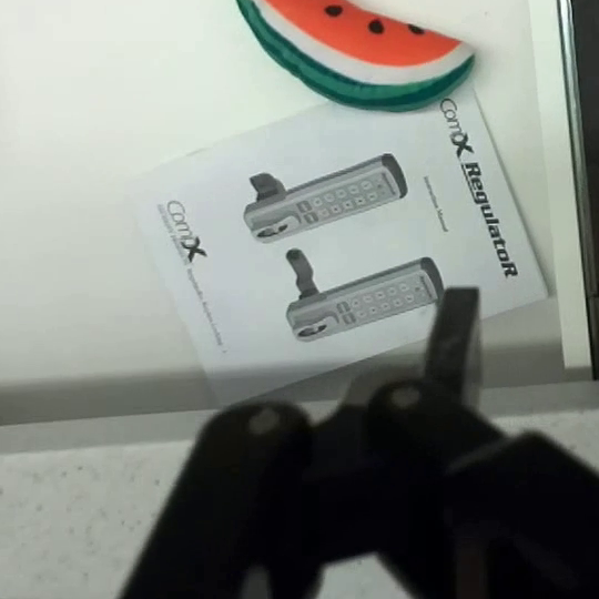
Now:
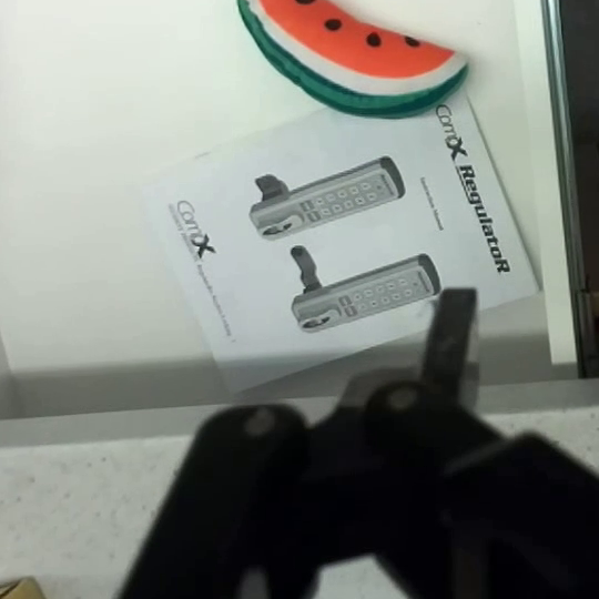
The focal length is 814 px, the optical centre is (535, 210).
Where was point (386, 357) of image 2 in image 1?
[388, 360]
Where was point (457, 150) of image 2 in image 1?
[463, 146]
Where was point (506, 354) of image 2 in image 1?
[515, 361]
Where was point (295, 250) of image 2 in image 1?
[291, 253]
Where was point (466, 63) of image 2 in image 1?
[473, 53]
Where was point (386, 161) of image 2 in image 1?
[388, 158]
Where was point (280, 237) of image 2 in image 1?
[275, 240]
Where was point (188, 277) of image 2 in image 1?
[177, 283]
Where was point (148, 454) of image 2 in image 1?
[128, 462]
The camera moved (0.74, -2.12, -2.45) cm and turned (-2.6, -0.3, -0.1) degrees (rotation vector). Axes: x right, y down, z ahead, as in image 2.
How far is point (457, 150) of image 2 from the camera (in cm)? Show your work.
In image 1: (463, 146)
Lens distortion: small
Corrected for the turn = (463, 146) rotated by (2.6, 0.3, 0.1) degrees = (467, 109)
Disparity in y = 109 - 150 = -41 px
Pixels from centre = 109 - 210 = -101 px
Depth = (focal length * move down - pixels from centre * move ahead) / disparity = (814 * (-2.12) - (-101) * (-2.45)) / (-41) = (-1725.68 - 247.45) / (-41) = -1973.13 / (-41) = 48.1 cm
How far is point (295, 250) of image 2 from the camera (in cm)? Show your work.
In image 1: (291, 253)
Lens distortion: small
Corrected for the turn = (291, 253) rotated by (2.6, 0.3, 0.1) degrees = (296, 216)
Disparity in y = 216 - 250 = -34 px
Pixels from centre = 216 - 210 = 6 px
Depth = (focal length * move down - pixels from centre * move ahead) / disparity = (814 * (-2.12) - 6 * (-2.45)) / (-34) = (-1725.68 - (-14.7)) / (-34) = -1710.98 / (-34) = 50.3 cm
